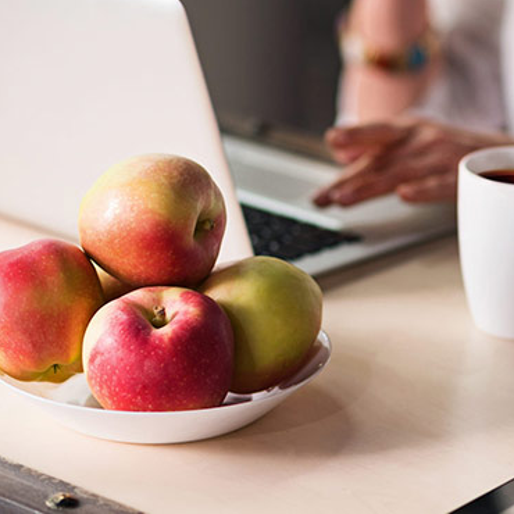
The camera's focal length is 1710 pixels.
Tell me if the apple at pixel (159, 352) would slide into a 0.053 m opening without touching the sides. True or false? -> false
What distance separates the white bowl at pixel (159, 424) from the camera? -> 0.885 m
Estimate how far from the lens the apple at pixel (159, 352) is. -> 0.869 m
